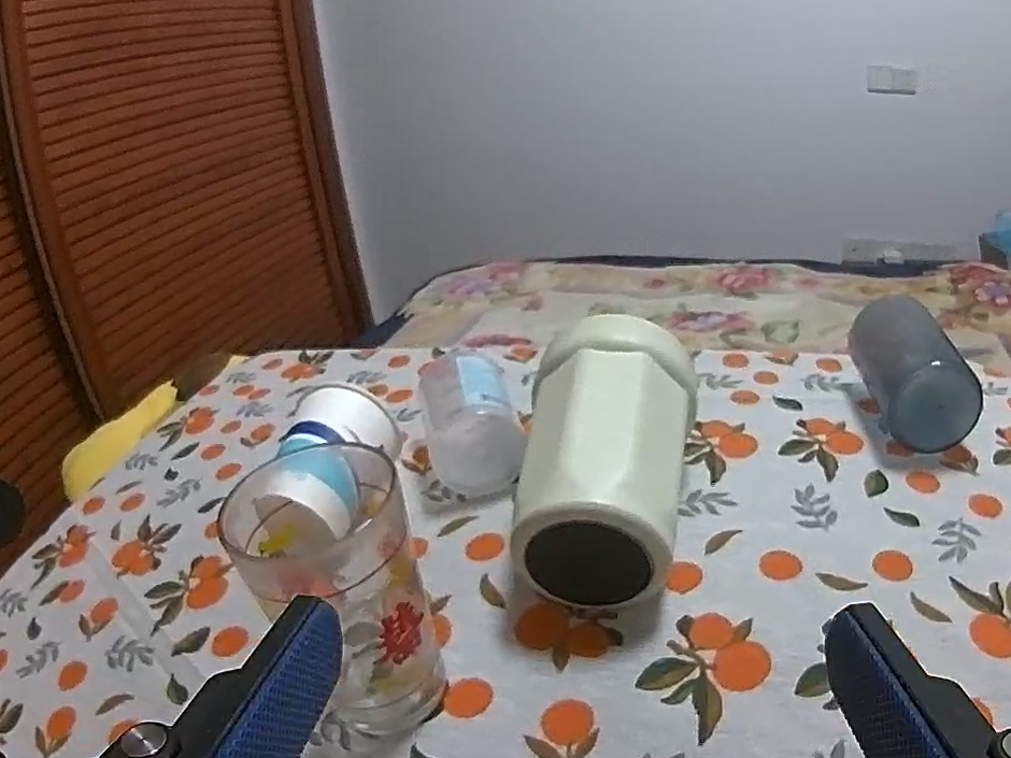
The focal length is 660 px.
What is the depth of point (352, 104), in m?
2.136
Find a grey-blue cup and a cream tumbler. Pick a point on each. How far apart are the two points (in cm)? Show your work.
Grey-blue cup: pixel (914, 377), depth ≈ 34.6 cm
Cream tumbler: pixel (608, 469), depth ≈ 26.9 cm
Offset across the image ≈ 18.5 cm
Depth offset = 34.6 - 26.9 = 7.7 cm
Straight-line distance = √(offset across the image² + depth offset²) = √(18.5² + 7.7²) = 20.0 cm
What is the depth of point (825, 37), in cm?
176.1
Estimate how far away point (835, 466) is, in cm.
36.7
